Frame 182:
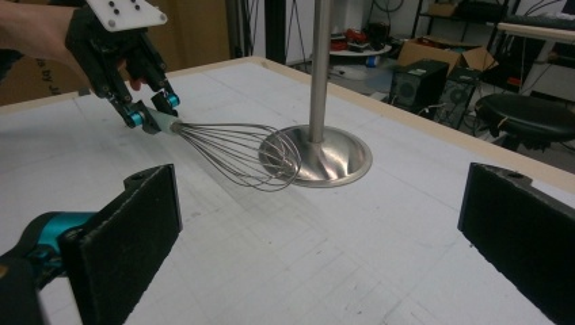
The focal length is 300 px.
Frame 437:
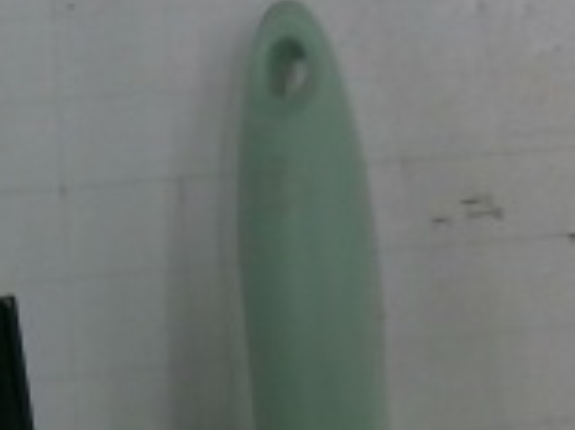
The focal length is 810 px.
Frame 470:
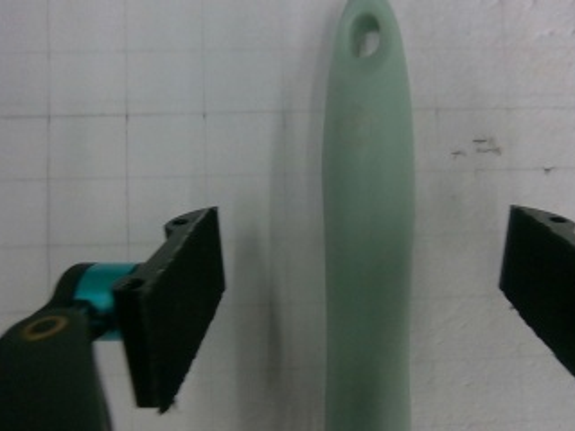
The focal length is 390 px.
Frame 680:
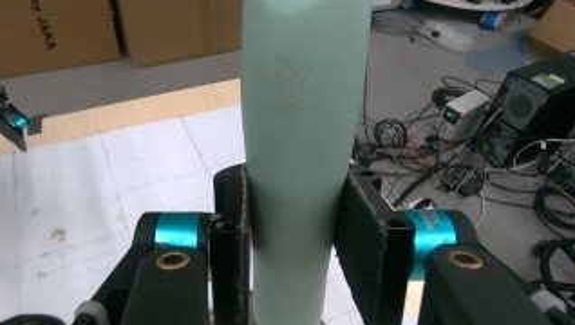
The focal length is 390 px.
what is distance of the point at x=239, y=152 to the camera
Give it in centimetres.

58.9

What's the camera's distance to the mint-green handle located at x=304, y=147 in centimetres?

8.4

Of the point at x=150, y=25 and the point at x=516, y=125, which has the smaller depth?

point at x=516, y=125

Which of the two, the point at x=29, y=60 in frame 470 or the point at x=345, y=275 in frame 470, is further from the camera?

point at x=29, y=60 in frame 470

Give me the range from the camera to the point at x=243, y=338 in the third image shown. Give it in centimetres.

12.0

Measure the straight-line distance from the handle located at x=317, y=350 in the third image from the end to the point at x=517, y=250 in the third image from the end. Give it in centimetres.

5.7

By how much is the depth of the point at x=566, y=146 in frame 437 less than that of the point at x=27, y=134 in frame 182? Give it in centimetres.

24.3

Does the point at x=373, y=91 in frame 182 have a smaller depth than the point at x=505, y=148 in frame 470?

nope

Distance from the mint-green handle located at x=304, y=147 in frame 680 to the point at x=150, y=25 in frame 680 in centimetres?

200.0

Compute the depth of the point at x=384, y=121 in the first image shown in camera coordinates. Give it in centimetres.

46.9

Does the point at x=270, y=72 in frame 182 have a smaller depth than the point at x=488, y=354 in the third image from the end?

nope

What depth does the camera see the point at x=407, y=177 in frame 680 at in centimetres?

153.7

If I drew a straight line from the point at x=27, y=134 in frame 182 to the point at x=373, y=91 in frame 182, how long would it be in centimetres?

227.0

